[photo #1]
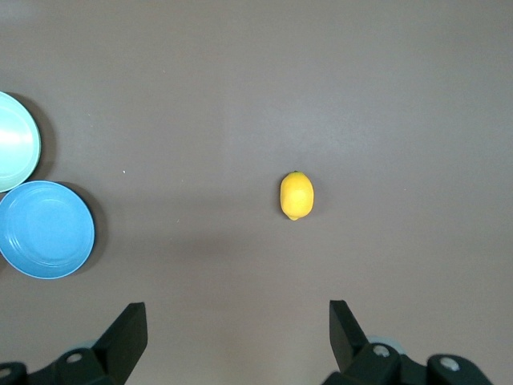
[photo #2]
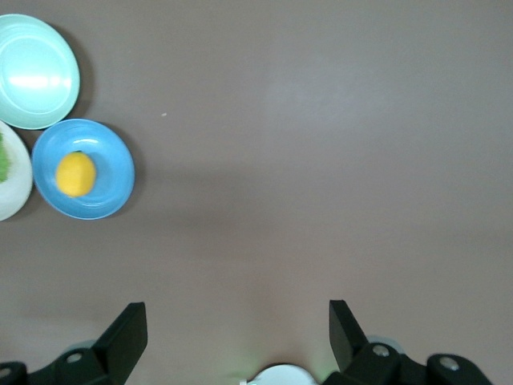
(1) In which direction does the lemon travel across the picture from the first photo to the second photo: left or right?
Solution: left
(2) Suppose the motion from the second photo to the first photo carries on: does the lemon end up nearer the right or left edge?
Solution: right
